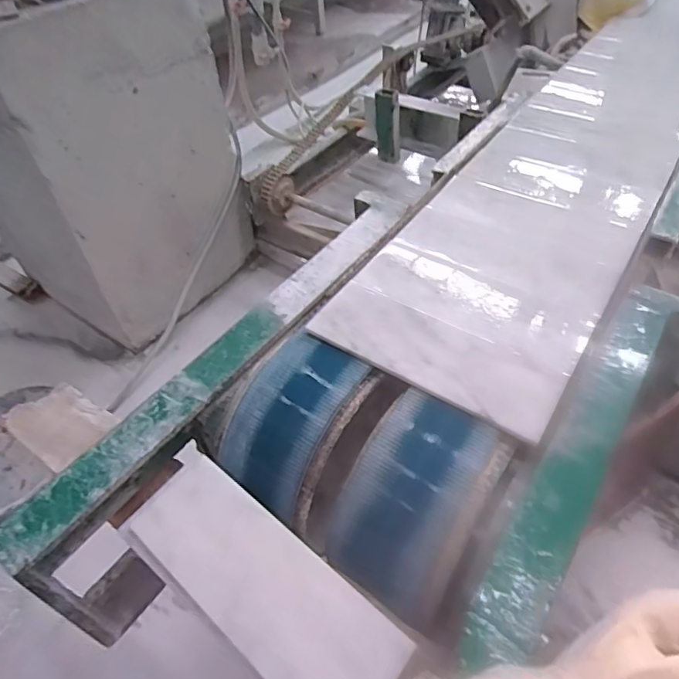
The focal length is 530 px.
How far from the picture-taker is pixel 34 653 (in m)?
1.183

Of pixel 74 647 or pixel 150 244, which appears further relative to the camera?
pixel 150 244

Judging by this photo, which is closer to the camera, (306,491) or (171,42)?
(306,491)

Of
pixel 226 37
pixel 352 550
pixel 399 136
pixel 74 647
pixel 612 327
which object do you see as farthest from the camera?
pixel 226 37

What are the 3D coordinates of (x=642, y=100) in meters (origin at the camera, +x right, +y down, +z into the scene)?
(0.600, -0.473, 0.980)

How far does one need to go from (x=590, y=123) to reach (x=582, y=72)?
7.98 inches

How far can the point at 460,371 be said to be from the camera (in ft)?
1.997

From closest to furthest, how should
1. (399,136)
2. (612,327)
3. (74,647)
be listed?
(612,327)
(74,647)
(399,136)

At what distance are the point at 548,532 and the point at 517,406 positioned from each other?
127 millimetres

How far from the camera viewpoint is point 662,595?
354 mm

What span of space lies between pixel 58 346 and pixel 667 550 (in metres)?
1.732

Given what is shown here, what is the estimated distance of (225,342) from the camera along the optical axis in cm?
71.7

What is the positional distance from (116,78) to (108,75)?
0.069 ft

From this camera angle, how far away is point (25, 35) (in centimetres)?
102.3

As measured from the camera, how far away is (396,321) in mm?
653

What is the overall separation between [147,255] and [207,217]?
198 mm

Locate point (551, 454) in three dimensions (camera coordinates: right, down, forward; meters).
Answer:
(0.225, 0.121, 0.561)

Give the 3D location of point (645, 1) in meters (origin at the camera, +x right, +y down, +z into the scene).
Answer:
(0.832, -0.917, 1.323)

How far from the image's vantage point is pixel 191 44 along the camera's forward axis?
129.7cm

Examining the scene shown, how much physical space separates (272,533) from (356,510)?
9.1 centimetres

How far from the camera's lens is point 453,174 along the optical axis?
2.850 feet

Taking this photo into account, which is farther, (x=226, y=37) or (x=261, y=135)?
(x=261, y=135)

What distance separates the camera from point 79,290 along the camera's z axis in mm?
1662
